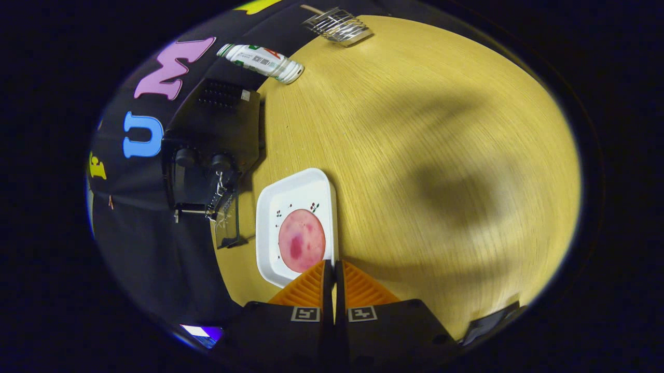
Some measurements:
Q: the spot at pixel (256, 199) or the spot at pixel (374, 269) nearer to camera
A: the spot at pixel (374, 269)
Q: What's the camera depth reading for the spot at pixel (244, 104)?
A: approximately 27.8 cm
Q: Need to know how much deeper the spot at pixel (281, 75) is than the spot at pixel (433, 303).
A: approximately 14.1 cm
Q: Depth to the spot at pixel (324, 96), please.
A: approximately 21.3 cm
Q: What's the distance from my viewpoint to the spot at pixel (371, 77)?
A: approximately 16.8 cm
